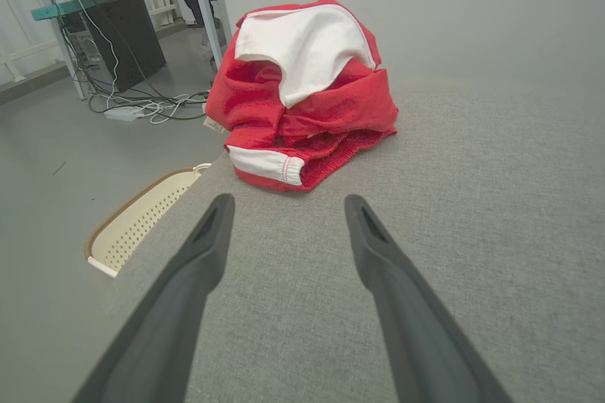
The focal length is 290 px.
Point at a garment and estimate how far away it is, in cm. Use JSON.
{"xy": [300, 101], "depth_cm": 25.7}
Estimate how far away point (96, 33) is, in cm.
164.4
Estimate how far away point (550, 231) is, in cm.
19.0
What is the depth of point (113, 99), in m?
1.894
